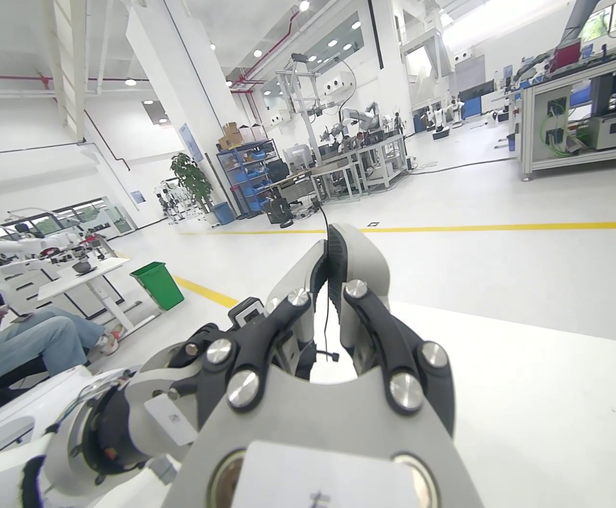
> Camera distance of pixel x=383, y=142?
Maybe 355.9 cm.
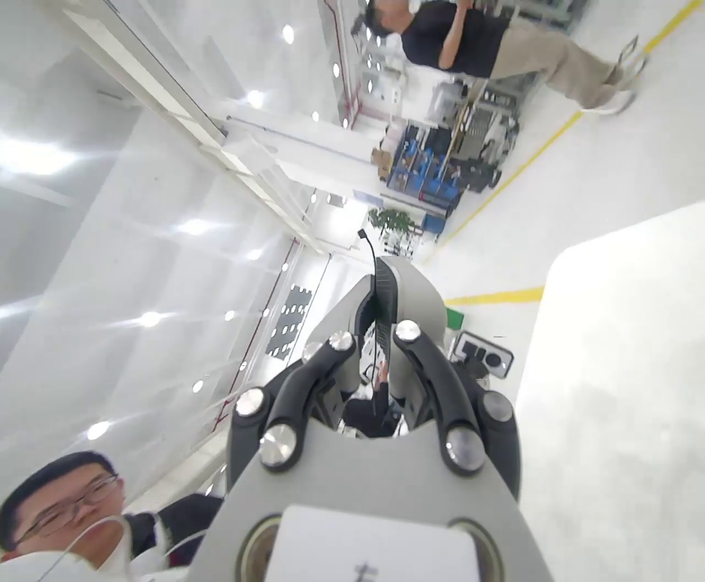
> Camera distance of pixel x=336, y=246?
Maybe 788.4 cm.
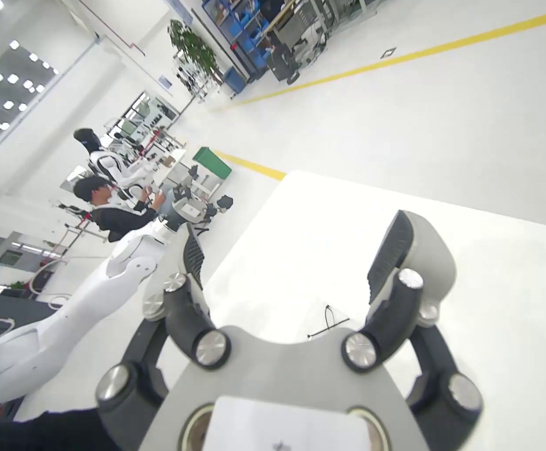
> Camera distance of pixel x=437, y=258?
Maybe 7.7 cm.
